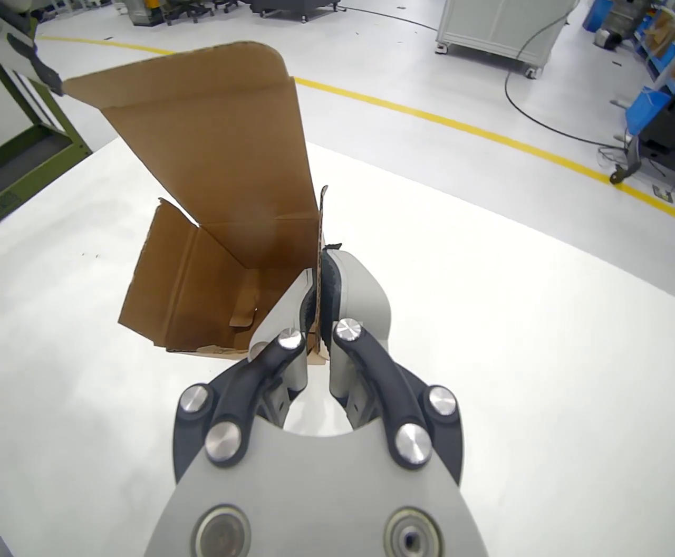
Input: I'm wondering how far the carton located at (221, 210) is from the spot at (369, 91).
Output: 2.19 m
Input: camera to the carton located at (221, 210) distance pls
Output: 0.14 m
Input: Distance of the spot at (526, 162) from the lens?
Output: 1.41 m
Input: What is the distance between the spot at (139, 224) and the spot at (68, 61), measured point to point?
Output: 3.74 m
